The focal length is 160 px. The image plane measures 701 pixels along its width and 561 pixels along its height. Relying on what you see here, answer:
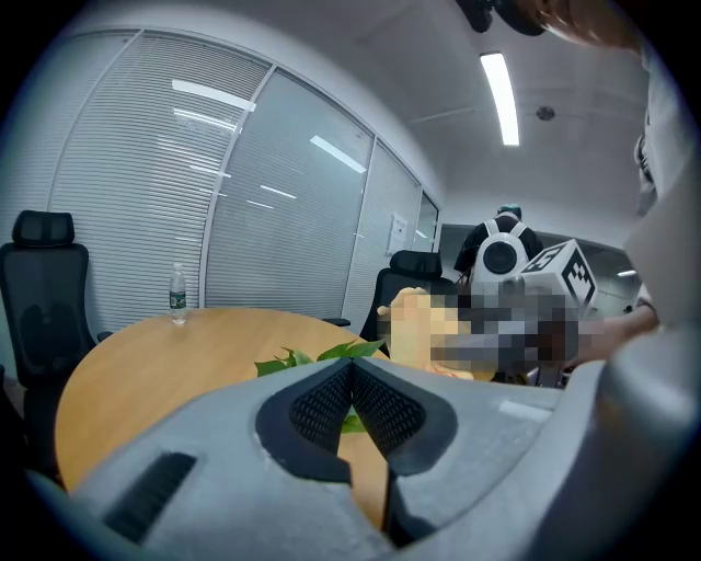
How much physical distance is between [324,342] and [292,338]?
0.418 ft

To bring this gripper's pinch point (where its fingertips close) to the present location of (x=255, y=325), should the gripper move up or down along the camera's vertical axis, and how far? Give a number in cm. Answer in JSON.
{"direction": "down", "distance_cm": 15.4}

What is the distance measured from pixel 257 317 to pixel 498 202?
3.70m

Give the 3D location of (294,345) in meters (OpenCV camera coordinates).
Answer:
(-0.209, 0.251, 0.557)

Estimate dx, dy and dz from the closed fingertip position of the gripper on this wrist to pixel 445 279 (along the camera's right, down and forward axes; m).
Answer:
(0.508, -0.036, 0.732)

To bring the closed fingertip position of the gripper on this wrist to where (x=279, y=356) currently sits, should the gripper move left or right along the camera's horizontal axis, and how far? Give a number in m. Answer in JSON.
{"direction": "left", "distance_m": 0.237}

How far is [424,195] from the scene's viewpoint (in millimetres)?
2372

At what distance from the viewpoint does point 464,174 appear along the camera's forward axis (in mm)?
2582

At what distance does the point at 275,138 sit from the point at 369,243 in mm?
1160

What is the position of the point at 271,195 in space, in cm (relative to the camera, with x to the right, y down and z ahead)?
(-49.6, -50.0, 90.1)

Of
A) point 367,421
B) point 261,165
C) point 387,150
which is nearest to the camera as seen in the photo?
point 367,421

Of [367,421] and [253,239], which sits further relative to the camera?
[253,239]

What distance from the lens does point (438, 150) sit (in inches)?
94.89

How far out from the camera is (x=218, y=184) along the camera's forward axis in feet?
2.24

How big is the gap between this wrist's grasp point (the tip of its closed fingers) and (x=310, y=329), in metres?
0.68

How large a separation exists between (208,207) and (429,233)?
300.9 cm

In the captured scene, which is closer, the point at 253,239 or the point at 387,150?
the point at 253,239

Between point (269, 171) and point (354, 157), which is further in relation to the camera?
point (354, 157)

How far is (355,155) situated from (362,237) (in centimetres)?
74.8

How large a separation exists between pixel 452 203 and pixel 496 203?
815mm

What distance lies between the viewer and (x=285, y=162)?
2.966 feet

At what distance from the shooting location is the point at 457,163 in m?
2.67

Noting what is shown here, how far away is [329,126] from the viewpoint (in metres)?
1.03

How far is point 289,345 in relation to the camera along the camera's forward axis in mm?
548

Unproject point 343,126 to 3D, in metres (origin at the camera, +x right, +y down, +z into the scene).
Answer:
(-0.070, -1.274, 1.115)

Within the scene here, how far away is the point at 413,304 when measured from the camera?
17.9 cm

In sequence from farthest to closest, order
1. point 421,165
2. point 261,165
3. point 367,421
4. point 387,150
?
point 421,165, point 387,150, point 261,165, point 367,421
